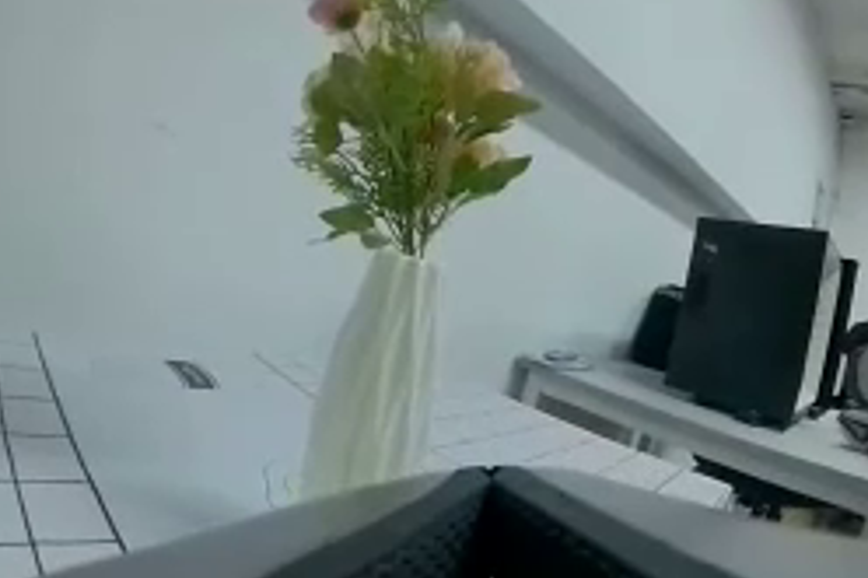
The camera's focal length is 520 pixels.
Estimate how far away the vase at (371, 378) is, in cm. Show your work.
Actual size ≈ 6.3 cm
Opposite edges: (327, 369), (433, 391)
Apparent size = √((433 − 327)² + (391 − 369)²) = 108 px
Depth = focal length × actual size / apparent size = 520 × 6.3 / 108 = 30.3 cm
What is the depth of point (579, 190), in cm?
151.5
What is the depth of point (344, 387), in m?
0.29
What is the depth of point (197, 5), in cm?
69.8
